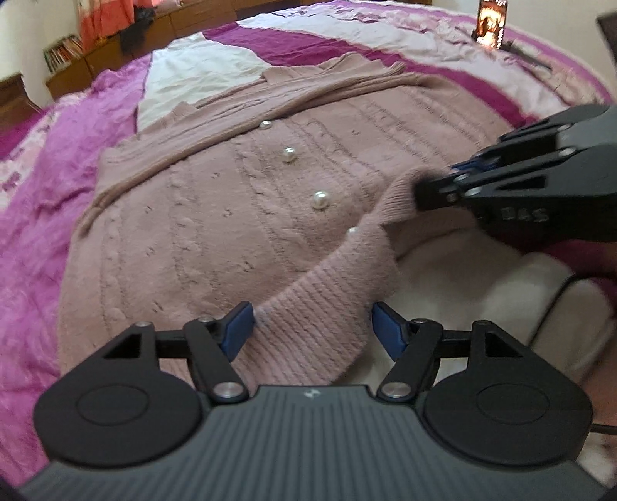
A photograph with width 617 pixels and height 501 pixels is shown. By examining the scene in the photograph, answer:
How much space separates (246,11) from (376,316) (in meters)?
2.639

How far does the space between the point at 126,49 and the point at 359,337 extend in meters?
2.553

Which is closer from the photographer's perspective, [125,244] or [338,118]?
[125,244]

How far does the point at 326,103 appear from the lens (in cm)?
31.2

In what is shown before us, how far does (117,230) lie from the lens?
0.208 m

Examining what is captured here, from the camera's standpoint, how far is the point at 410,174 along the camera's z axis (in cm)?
16.8

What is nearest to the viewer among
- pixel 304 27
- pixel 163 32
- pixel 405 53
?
pixel 405 53

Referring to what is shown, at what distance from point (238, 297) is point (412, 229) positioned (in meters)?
0.117

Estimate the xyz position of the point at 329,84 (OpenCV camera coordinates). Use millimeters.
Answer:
(18, -180, 306)

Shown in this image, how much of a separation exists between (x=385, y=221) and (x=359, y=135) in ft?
0.430

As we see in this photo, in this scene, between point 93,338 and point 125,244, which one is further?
point 125,244

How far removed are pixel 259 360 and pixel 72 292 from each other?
0.168 metres

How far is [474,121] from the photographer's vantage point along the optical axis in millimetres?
254

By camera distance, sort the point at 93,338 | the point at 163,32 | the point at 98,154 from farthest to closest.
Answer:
the point at 163,32 > the point at 98,154 > the point at 93,338

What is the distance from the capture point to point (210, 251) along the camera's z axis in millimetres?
188

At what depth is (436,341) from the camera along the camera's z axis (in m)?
0.082

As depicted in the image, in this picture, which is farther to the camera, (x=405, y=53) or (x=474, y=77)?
(x=405, y=53)

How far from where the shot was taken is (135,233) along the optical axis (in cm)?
20.4

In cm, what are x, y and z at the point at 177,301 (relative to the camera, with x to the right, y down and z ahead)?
(-9.0, 4.2, 17.1)

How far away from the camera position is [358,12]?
77.0 cm

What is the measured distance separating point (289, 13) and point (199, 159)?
138.5 cm

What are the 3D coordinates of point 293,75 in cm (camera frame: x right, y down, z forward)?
(-3.3, -26.6, 41.9)

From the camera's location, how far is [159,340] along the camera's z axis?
8.4 cm
